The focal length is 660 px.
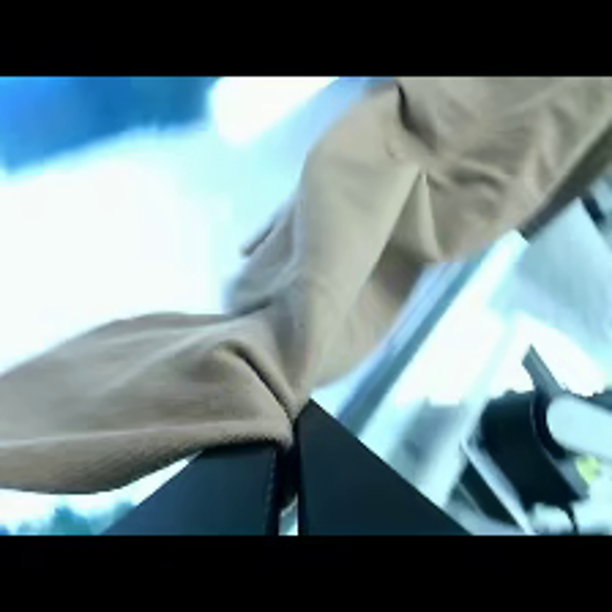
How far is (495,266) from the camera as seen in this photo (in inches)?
35.74

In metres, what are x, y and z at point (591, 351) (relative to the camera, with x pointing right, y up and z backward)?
(0.469, -0.053, -1.005)

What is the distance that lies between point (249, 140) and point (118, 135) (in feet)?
0.486

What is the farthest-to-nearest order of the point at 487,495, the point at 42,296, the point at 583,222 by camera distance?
the point at 583,222 > the point at 487,495 > the point at 42,296

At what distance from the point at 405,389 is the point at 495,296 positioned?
9.47 inches

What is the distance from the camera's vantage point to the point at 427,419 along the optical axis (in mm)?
757

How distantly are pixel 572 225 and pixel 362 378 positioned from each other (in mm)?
563

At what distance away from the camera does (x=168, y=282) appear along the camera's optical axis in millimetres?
602

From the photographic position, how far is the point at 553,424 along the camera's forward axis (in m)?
0.706

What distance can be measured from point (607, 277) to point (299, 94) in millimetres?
659

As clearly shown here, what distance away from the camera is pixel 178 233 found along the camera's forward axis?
2.038 feet

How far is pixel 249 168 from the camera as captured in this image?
69.0cm

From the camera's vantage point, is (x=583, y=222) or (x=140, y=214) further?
(x=583, y=222)

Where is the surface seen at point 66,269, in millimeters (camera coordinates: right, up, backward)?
(-184, 40, -552)

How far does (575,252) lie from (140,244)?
29.82 inches

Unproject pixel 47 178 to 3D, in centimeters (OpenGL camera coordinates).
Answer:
(-20.3, 11.8, -56.2)

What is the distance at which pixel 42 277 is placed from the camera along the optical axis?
54.1 cm

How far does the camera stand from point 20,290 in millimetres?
529

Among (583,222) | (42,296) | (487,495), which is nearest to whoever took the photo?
(42,296)

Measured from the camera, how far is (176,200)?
2.062 ft

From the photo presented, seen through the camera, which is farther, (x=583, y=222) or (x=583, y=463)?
(x=583, y=222)

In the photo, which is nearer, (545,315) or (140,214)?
(140,214)

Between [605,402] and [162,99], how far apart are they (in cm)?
56.2
